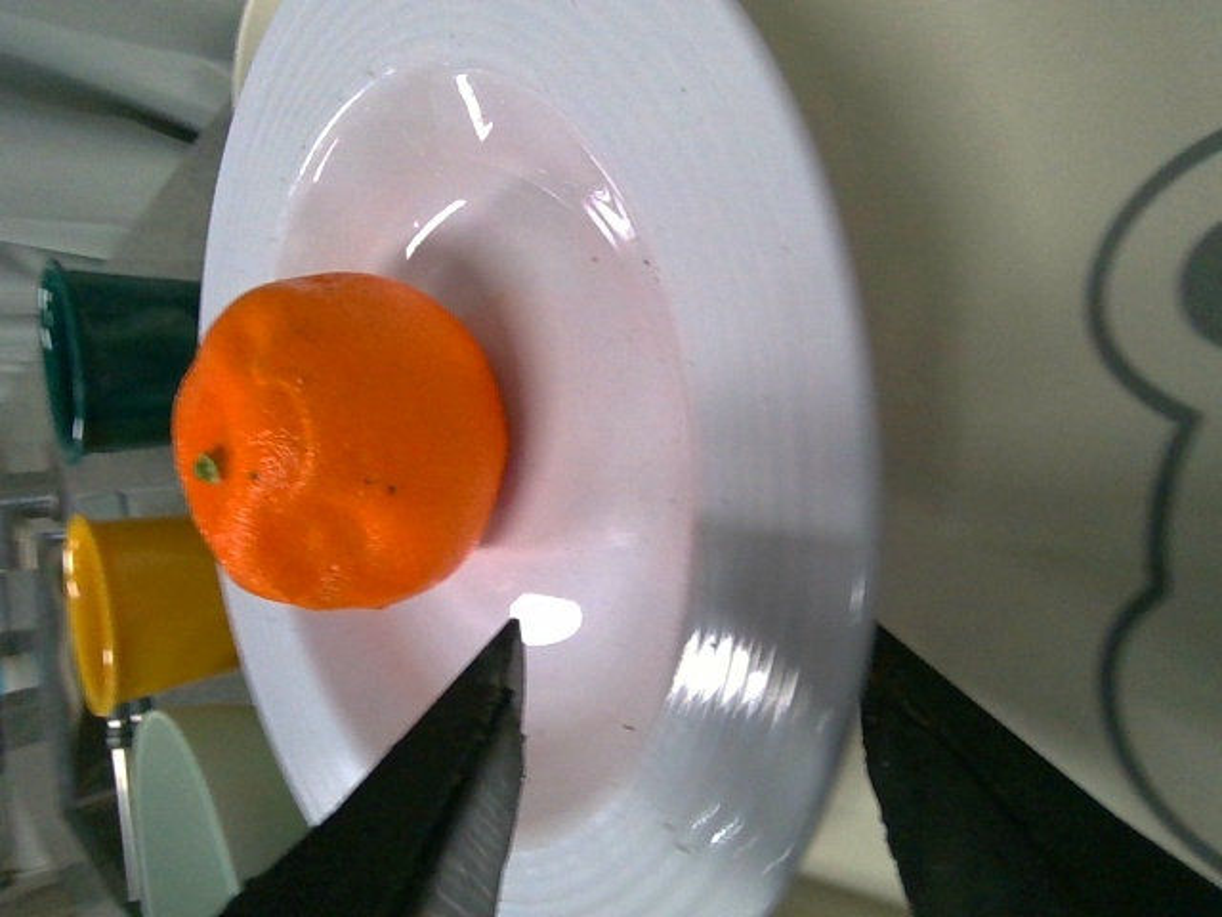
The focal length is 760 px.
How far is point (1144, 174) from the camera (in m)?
0.09
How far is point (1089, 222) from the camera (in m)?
0.09
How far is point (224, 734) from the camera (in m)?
0.24
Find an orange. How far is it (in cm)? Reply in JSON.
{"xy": [340, 430], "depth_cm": 14.2}
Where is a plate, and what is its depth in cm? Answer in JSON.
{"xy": [663, 715], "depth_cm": 11.7}
